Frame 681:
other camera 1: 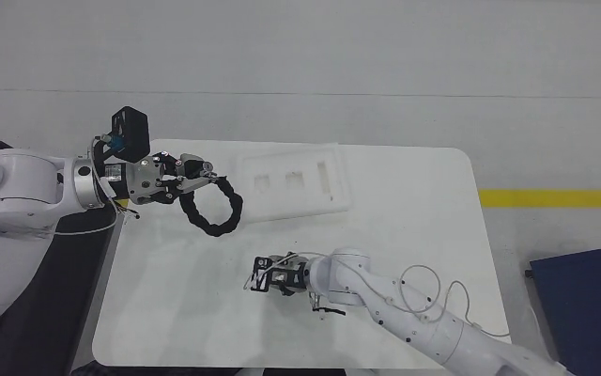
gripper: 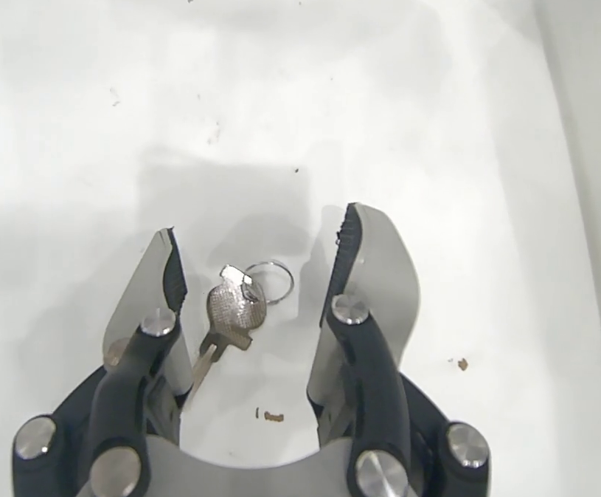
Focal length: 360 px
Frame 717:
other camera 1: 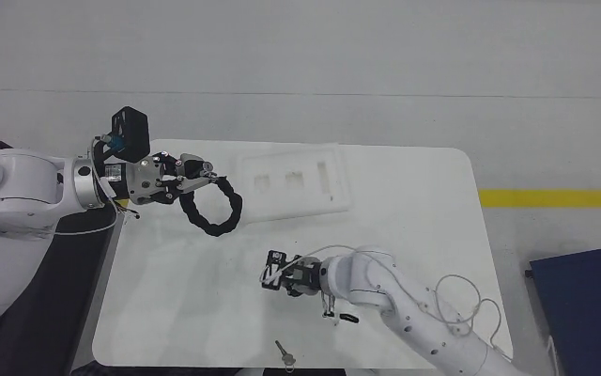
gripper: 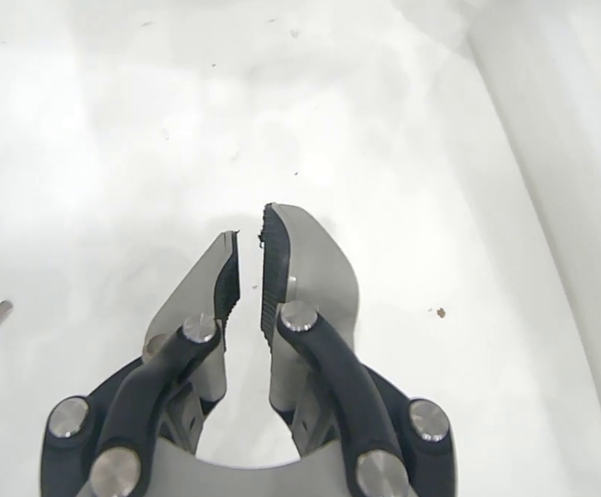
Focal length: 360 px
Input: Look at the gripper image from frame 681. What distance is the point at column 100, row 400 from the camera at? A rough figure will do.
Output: About 0.07 meters from the camera.
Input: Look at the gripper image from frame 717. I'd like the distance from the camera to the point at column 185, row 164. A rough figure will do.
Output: Around 0.19 meters.
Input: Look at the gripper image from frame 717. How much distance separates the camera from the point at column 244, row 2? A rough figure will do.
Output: Around 0.20 meters.
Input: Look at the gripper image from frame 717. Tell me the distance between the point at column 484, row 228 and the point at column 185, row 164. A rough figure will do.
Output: Somewhere around 0.17 meters.
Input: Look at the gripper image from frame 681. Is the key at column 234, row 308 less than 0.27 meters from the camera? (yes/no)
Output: Yes
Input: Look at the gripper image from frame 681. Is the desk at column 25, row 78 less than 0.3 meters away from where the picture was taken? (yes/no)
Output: Yes
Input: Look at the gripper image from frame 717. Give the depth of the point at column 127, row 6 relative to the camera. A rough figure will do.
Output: 0.19 meters from the camera.
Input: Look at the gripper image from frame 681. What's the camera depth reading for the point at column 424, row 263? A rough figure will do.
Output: The point at column 424, row 263 sits about 0.15 meters away.
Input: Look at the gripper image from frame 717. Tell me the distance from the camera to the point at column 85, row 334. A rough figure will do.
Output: It's roughly 0.19 meters from the lens.
